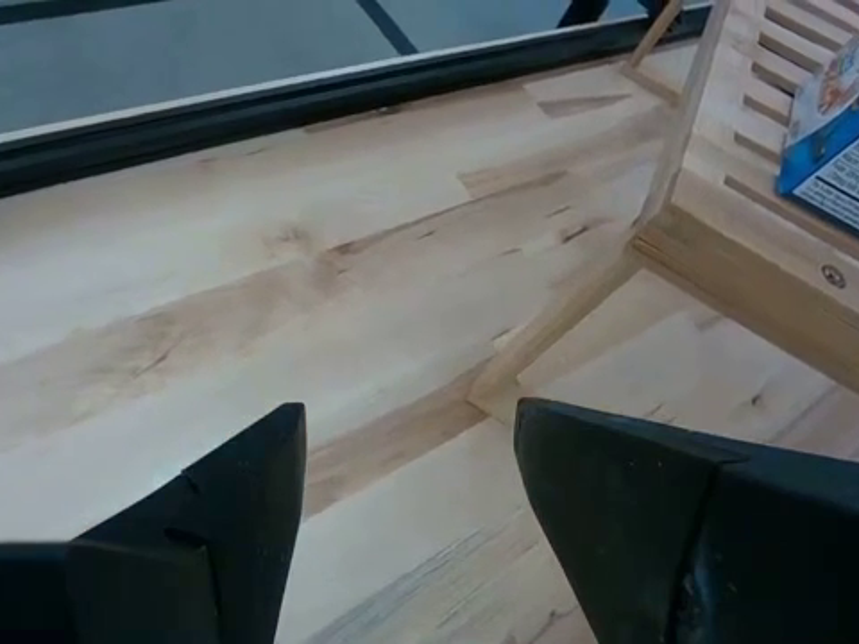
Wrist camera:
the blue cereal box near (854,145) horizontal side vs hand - right
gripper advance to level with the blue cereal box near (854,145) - 84 millimetres
